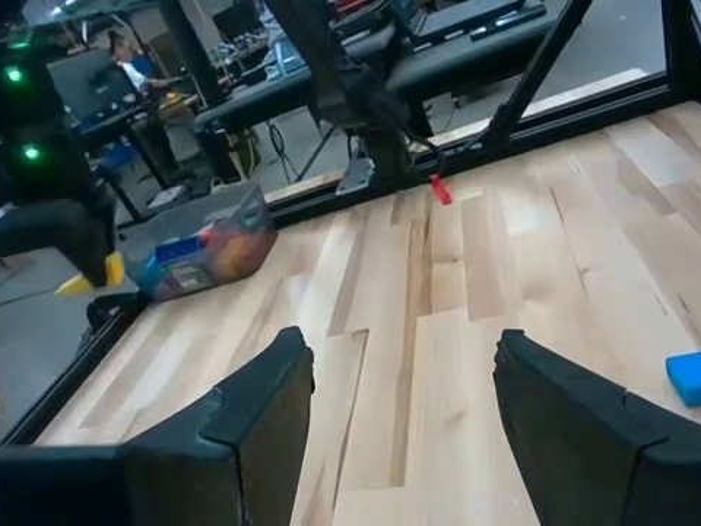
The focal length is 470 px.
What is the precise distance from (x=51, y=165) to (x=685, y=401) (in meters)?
0.47

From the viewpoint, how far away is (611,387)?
0.07 meters

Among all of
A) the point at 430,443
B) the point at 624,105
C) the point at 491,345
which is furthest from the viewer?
the point at 624,105

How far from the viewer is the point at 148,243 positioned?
2.261 feet

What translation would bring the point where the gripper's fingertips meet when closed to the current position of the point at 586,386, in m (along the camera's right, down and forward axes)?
(0.025, 0.000, -0.034)

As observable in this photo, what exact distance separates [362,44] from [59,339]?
9.560ft

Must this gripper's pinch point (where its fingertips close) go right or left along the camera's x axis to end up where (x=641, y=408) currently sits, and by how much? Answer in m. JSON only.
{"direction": "right", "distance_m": 0.030}

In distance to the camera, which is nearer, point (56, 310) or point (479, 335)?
point (479, 335)

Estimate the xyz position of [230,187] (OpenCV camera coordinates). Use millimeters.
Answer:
(-173, -108, 686)

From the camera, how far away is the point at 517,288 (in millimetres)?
379

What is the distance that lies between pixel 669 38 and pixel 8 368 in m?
3.60

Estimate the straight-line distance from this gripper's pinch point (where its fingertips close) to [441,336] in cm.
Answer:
26.9

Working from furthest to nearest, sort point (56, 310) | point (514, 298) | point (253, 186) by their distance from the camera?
point (56, 310) > point (253, 186) > point (514, 298)

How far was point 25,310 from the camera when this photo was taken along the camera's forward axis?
12.510ft

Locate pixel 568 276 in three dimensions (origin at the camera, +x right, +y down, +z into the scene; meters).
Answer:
(0.171, 0.011, 0.365)

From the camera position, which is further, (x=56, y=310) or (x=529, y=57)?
(x=56, y=310)

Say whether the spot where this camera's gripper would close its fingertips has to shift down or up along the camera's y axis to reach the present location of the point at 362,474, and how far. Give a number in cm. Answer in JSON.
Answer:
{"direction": "down", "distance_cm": 11.2}

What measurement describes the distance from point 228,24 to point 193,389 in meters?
5.11

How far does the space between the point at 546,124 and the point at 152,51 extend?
198.57 inches

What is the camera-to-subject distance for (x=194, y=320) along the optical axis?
0.56 metres

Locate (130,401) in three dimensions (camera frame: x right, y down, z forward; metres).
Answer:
(-0.219, 0.138, 0.473)

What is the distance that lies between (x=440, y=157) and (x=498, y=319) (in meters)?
0.32

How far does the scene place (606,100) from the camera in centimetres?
58.2

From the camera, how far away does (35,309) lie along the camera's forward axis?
12.253 ft

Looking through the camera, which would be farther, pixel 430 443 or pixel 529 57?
pixel 529 57

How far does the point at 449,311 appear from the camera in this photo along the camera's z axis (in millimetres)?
389

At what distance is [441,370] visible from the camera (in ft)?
1.11
